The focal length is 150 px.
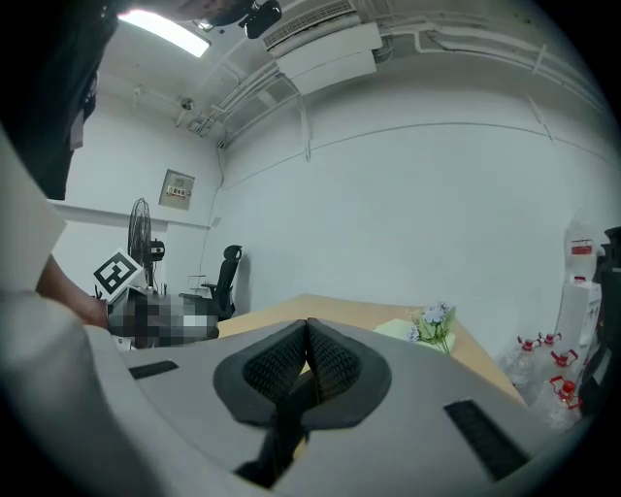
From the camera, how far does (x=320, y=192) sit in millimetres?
1208

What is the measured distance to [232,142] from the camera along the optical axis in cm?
201.8

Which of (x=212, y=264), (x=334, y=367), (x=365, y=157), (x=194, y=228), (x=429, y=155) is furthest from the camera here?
(x=212, y=264)

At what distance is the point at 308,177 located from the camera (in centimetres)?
129.1

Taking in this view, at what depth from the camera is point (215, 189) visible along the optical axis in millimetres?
2088

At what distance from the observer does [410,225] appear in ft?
2.738

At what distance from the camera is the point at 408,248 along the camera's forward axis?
2.727ft

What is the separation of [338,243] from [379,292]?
0.460 m

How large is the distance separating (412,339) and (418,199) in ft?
2.853

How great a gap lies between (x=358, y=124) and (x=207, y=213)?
231.7 cm

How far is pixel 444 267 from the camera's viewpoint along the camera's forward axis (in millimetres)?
702

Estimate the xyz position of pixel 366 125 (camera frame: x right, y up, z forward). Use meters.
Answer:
(0.496, 1.036, 1.026)

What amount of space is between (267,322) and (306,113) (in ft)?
6.736

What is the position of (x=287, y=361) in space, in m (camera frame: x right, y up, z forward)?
(-0.012, -0.068, 0.072)

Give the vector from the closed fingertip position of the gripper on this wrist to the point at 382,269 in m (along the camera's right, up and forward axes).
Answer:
(0.493, -0.111, 0.800)

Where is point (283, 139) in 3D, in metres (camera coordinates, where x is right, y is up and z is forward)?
(-0.299, 1.239, 1.500)

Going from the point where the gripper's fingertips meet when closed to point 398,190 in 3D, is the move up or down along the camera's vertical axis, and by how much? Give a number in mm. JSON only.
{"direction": "up", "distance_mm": 424}

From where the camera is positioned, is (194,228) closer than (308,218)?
No

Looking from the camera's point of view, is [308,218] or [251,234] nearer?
[308,218]

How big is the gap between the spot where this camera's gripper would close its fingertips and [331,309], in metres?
0.776

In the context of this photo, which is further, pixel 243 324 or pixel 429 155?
pixel 429 155

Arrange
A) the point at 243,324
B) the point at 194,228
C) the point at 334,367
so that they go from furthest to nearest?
the point at 194,228
the point at 243,324
the point at 334,367

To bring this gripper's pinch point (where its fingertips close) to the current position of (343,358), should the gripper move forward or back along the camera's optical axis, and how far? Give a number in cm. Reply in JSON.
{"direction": "back", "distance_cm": 4.6}

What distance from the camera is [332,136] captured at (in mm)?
1192

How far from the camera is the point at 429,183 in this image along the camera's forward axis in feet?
2.550

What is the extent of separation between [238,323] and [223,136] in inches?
107.85

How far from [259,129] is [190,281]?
246.3cm
